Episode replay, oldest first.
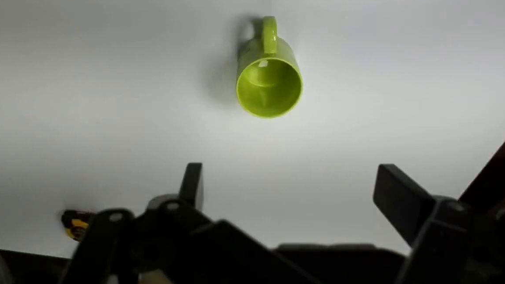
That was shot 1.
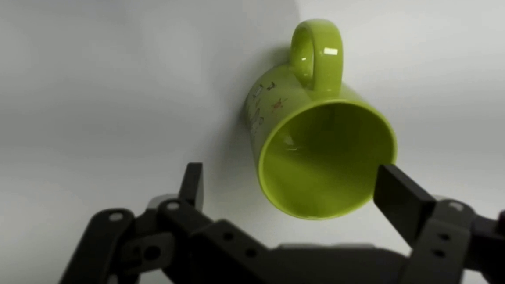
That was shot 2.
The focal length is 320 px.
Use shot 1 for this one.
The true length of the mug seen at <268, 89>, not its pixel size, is 14.3 centimetres.
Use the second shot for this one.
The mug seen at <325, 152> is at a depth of 25.8 centimetres.
